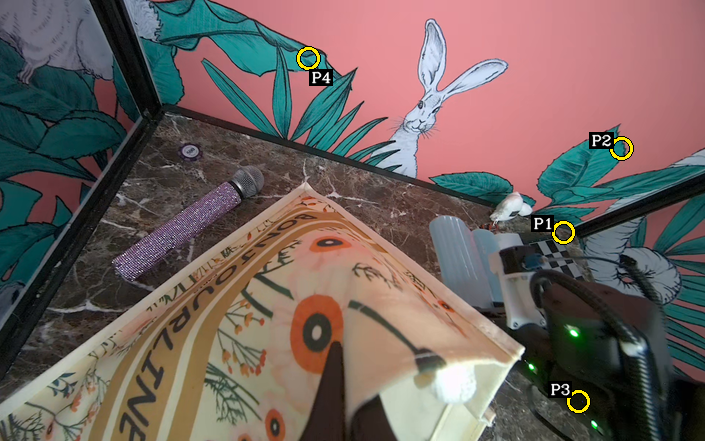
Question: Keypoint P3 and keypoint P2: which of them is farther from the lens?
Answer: keypoint P2

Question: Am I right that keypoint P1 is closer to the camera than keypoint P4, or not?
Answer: Nope.

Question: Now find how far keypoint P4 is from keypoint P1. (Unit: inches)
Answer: 32.4

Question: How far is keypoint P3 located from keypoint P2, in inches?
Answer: 23.0

